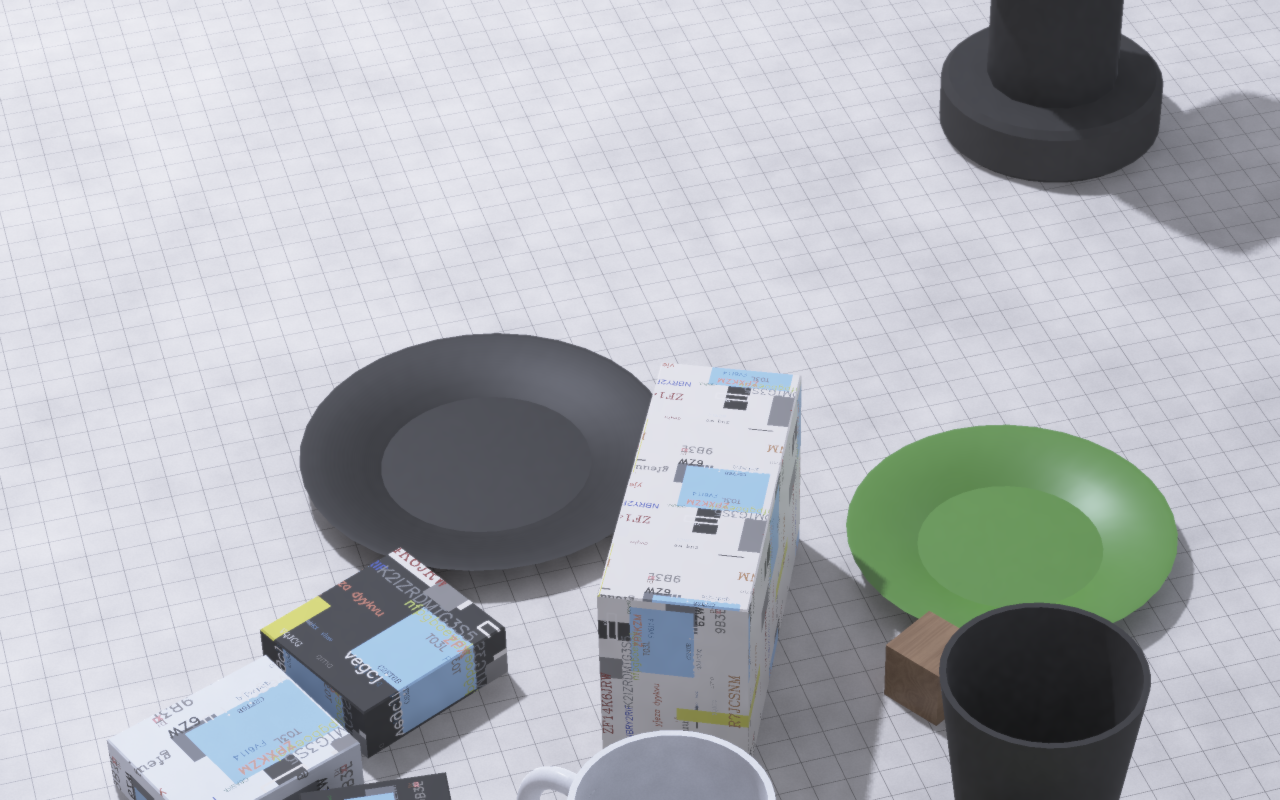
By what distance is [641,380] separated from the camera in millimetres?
1750

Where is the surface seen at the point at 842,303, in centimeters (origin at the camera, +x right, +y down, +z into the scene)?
(10.9, -5.2, 179.8)

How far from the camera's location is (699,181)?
6.199 ft

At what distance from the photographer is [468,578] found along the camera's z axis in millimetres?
1632

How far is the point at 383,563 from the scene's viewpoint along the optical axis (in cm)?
159.7

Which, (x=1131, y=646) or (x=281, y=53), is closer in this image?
(x=1131, y=646)

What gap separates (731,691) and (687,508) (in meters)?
0.086

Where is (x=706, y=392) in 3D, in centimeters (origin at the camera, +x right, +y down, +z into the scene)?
(3.1, -0.4, 157.6)

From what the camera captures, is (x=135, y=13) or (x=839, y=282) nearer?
(x=839, y=282)

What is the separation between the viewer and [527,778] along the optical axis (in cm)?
141.7

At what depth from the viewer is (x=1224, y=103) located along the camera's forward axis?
194.0cm

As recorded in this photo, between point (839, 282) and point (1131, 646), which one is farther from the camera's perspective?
point (839, 282)

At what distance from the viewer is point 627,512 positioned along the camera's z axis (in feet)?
4.954

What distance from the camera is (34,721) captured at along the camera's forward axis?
61.44 inches

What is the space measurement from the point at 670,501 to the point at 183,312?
39.9 cm

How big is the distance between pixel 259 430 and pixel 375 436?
6.3 centimetres

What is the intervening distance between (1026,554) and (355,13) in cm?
62.3

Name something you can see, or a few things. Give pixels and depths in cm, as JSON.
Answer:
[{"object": "plate", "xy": [1010, 525], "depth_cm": 164.8}]
